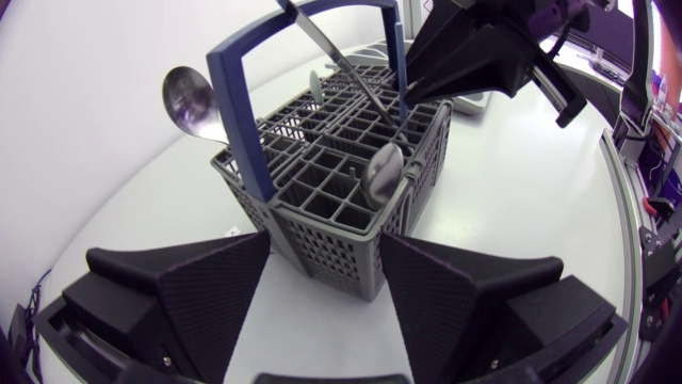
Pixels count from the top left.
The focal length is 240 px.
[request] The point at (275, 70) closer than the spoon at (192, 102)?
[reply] no
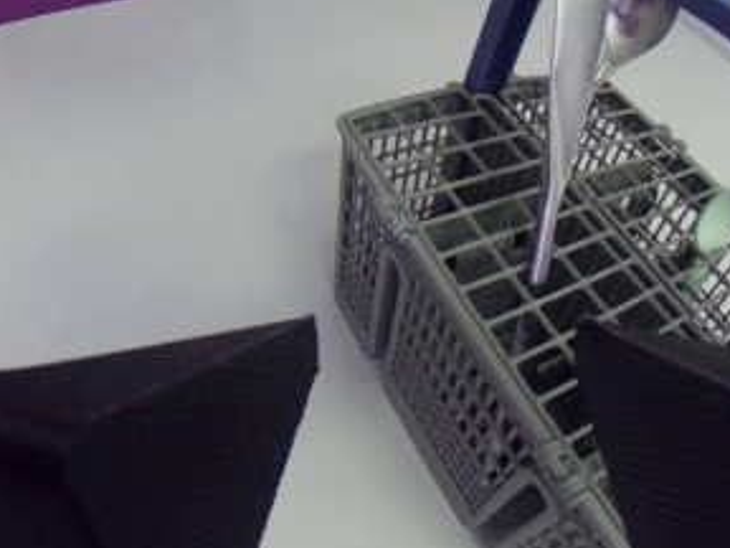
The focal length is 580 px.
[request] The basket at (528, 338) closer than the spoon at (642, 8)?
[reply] yes
